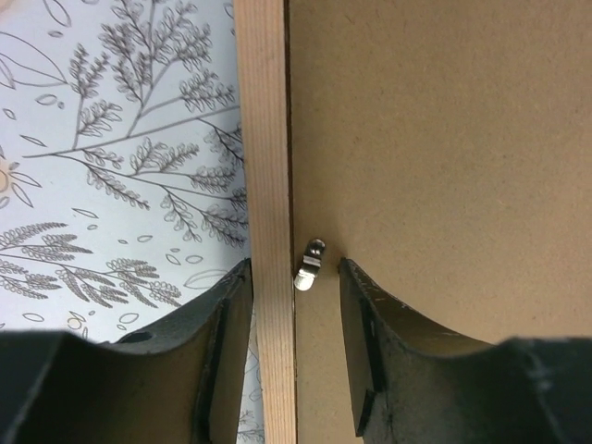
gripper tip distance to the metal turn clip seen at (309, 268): 0.006 m
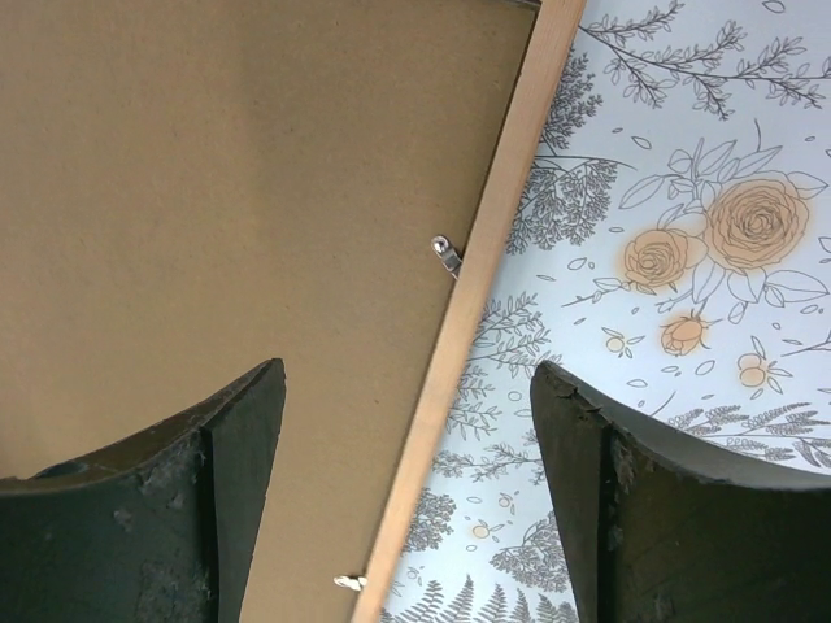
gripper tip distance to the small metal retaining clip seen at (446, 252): 0.101 m
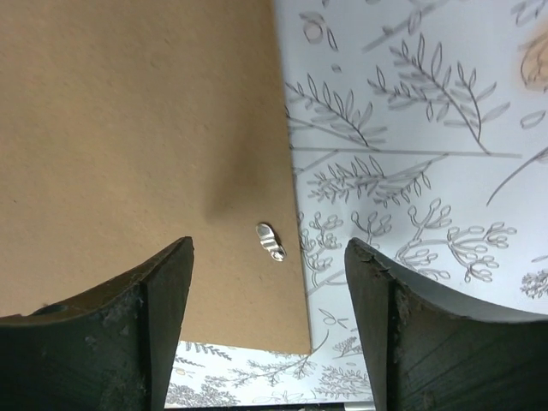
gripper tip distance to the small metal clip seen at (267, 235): 0.013 m
